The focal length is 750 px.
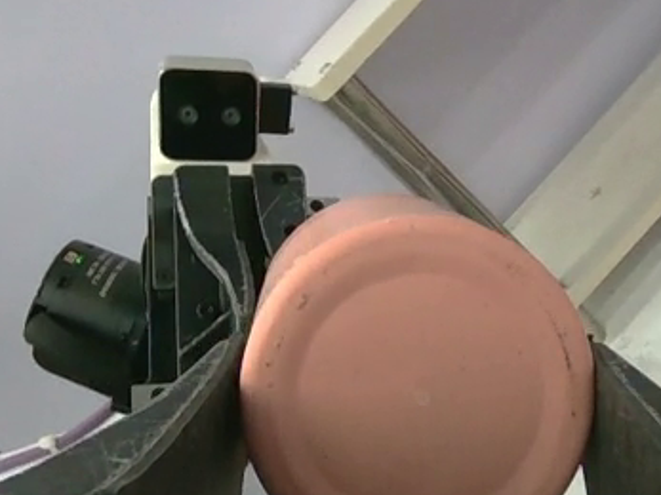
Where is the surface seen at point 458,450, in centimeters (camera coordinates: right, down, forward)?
(2.1, 3.3, 12.0)

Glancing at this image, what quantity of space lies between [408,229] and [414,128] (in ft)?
2.241

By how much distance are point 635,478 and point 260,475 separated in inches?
2.41

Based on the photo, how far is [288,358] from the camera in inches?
4.86

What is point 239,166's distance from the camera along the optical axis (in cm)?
33.9

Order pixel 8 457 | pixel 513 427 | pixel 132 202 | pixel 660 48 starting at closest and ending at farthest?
pixel 513 427 < pixel 8 457 < pixel 132 202 < pixel 660 48

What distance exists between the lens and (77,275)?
35.1 cm

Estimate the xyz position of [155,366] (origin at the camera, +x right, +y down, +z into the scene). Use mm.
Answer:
(-66, 46, 297)

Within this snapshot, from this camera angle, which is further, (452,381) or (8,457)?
(8,457)

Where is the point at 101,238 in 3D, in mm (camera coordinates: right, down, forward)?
(-222, -8, 768)

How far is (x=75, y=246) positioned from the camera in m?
0.367

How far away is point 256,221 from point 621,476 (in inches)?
8.08

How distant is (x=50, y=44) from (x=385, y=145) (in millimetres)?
325

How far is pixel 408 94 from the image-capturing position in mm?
783

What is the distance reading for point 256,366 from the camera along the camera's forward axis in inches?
4.92

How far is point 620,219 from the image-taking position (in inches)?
25.68

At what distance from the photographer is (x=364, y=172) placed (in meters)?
0.788

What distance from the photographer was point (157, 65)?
740 millimetres

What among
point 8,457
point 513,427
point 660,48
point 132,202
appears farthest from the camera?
point 660,48

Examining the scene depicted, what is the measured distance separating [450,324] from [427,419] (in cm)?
1.6

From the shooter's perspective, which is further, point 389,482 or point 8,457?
point 8,457

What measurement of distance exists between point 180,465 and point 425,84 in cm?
72.5

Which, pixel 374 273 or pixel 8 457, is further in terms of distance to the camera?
pixel 8 457
